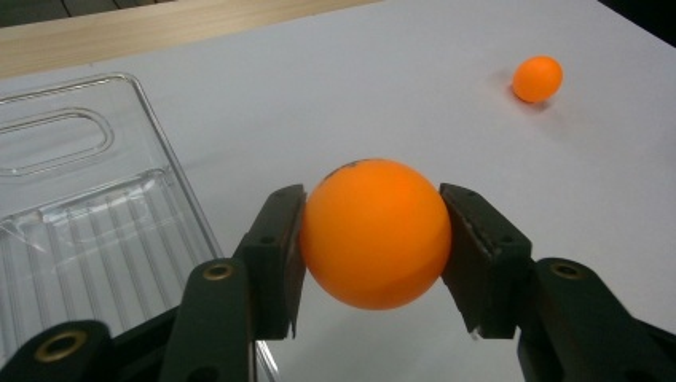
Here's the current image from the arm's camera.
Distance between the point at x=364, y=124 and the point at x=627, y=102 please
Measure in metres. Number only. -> 0.289
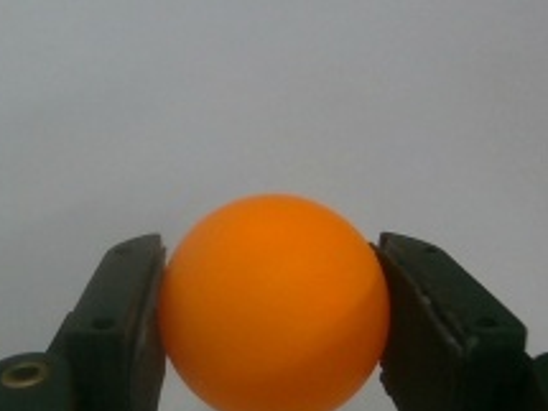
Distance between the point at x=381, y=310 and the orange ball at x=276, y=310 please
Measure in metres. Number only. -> 0.018
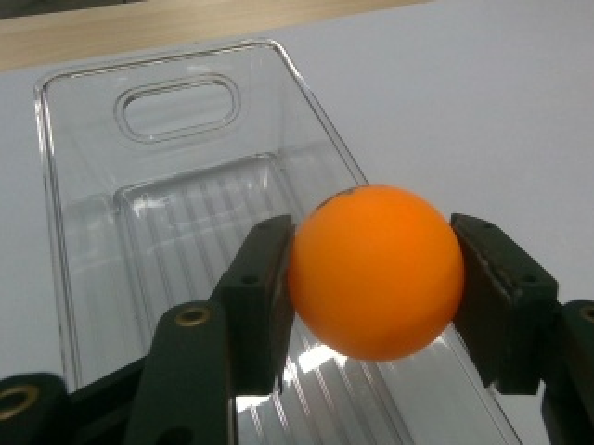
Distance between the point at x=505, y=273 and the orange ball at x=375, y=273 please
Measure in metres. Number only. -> 0.024
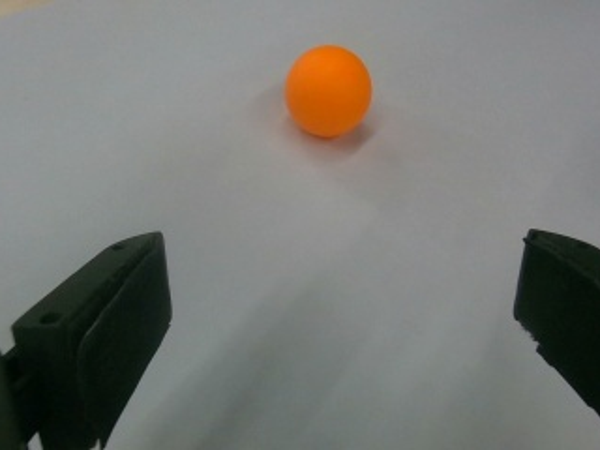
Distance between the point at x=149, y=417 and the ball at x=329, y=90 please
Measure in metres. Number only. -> 0.138
